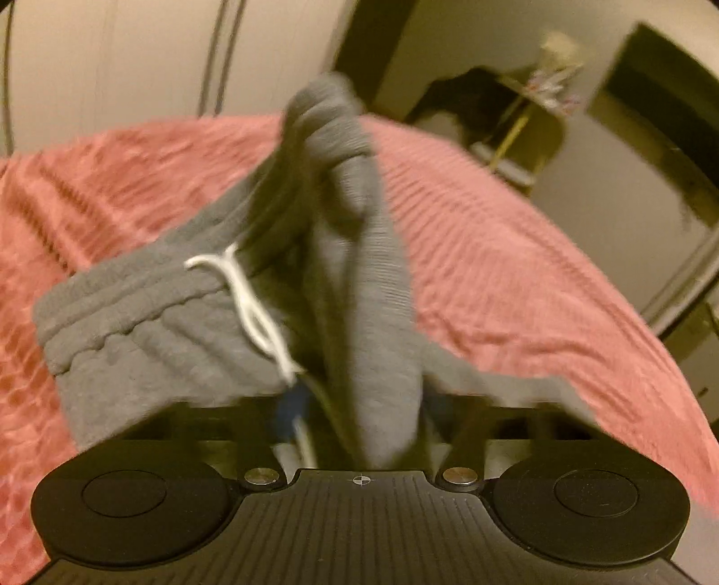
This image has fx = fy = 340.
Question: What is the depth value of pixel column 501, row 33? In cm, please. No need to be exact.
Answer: approximately 137 centimetres

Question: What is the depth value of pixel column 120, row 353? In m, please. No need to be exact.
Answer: approximately 0.14 metres

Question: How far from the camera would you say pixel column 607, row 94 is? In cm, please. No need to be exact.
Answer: approximately 115 centimetres

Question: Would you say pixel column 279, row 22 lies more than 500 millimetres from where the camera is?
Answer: yes

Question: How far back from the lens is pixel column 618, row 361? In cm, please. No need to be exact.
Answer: approximately 36 centimetres

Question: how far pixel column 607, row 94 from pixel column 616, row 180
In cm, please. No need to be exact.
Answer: approximately 47 centimetres

